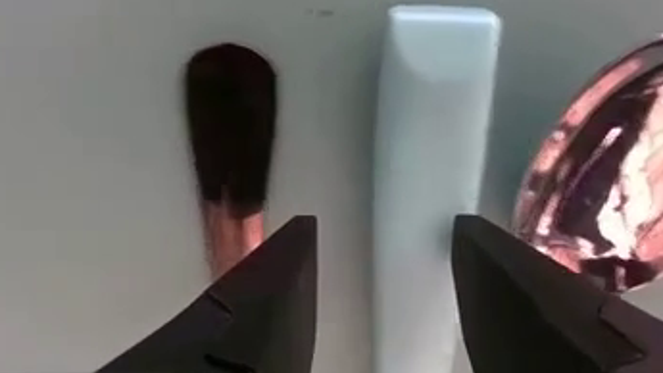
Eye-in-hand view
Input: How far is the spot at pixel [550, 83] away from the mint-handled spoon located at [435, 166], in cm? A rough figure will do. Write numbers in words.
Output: Three centimetres
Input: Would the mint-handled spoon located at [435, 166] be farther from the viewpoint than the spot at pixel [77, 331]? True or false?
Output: False
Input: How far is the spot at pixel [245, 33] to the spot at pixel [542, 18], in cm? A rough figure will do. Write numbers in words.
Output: Five centimetres
